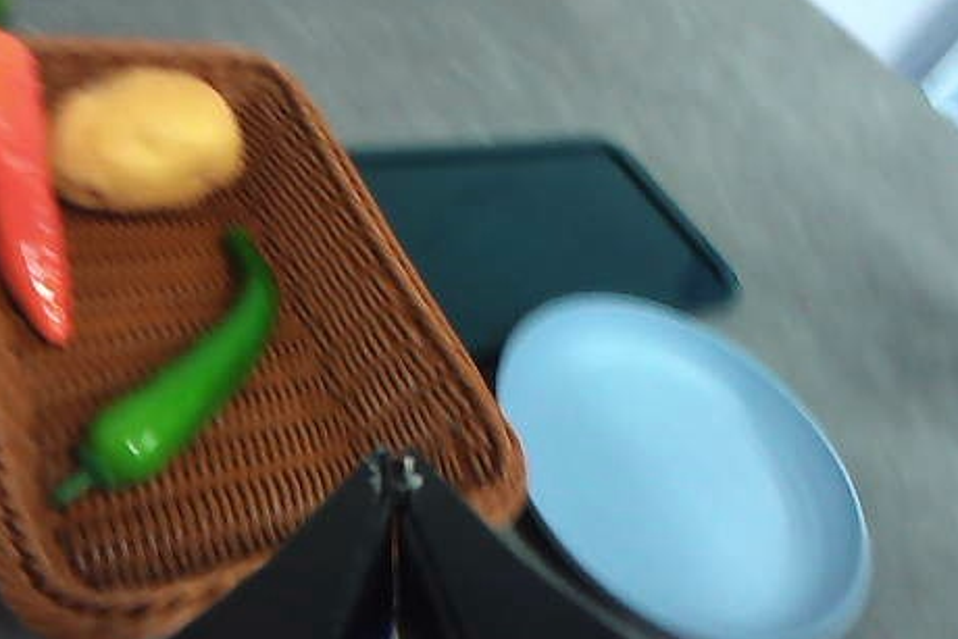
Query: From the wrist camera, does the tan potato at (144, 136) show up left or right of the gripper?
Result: left
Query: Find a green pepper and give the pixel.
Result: (184, 388)
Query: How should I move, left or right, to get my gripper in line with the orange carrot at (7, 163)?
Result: left
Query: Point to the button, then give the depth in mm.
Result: I can't tell, because I don't see any button.
